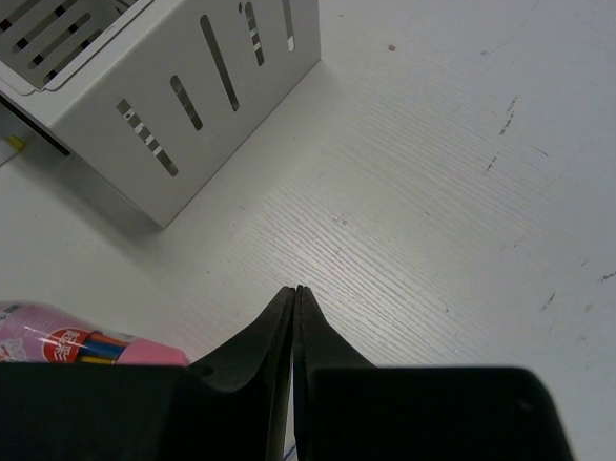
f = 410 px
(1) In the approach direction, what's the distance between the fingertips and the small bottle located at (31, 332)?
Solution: Something like 3.1 cm.
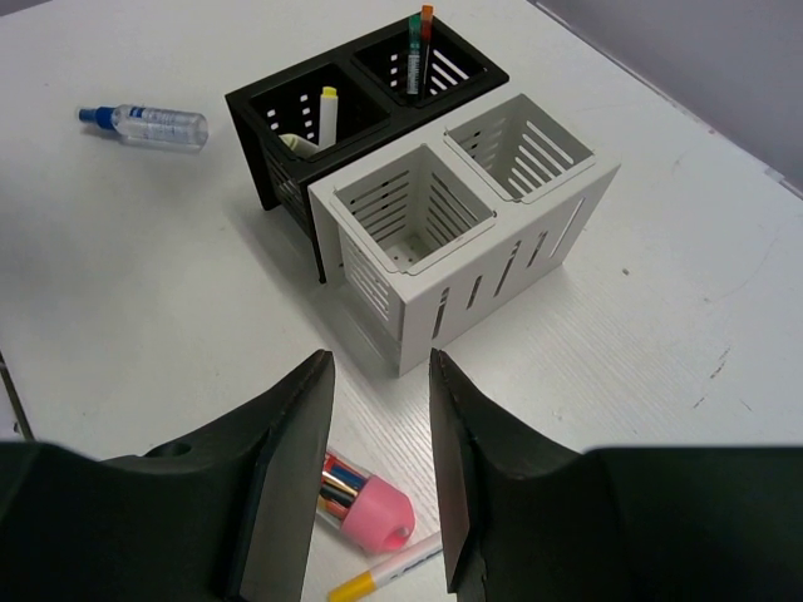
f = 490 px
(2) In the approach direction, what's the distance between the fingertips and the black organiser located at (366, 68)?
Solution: Something like 29.7 cm.
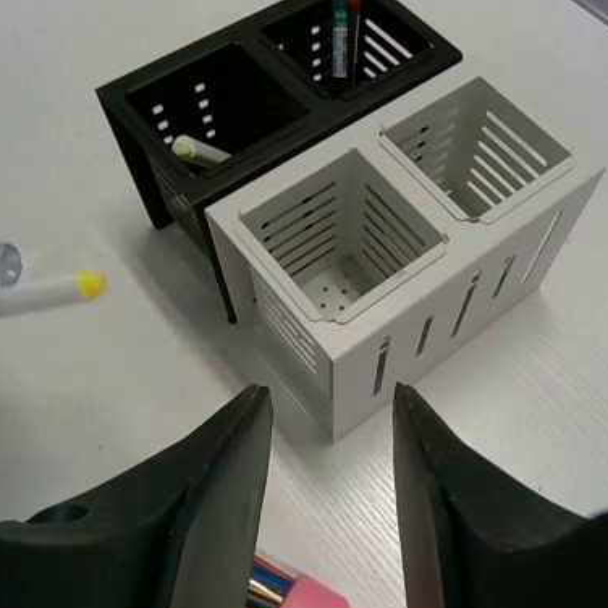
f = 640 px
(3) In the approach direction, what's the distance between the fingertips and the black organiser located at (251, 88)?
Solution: Something like 28.0 cm.
